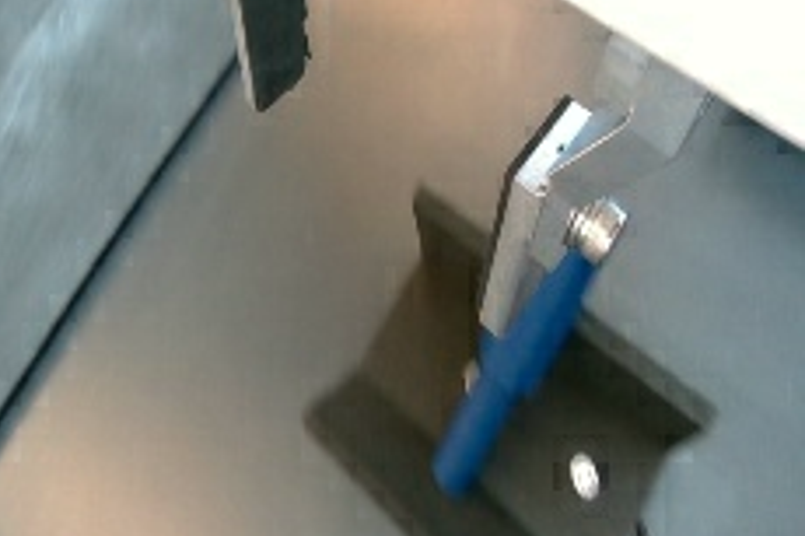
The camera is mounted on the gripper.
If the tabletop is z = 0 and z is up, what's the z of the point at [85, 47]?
Its height is 4.7 cm.
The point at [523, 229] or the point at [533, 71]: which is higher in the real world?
It's the point at [523, 229].
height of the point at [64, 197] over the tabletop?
Its height is 2.6 cm.
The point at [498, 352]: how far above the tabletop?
Its height is 5.6 cm.
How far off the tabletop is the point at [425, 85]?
It's 0.0 cm up.
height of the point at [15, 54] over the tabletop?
It's 6.2 cm up.
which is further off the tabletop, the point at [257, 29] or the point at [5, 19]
It's the point at [257, 29].
